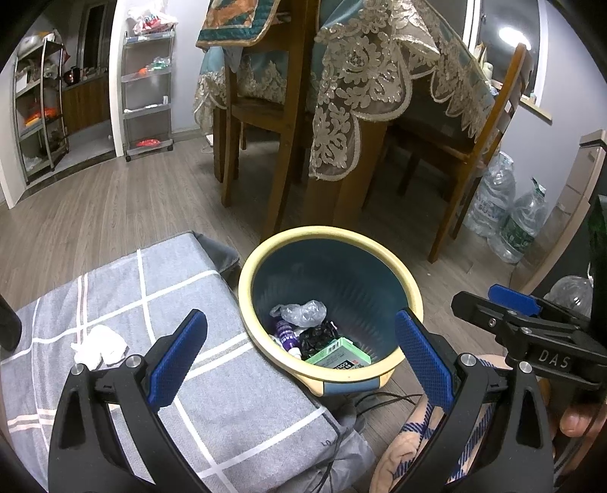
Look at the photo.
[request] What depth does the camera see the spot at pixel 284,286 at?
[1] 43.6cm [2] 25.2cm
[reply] 1
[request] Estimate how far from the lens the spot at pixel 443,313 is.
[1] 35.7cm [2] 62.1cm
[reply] 2
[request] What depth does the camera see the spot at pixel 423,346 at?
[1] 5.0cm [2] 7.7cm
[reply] 2
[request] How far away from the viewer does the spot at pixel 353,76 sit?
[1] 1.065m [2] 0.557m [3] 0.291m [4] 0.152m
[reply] 3
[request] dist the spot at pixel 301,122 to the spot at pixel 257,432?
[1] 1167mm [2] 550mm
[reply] 2
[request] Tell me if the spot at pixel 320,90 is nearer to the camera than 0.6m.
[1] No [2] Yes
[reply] 2
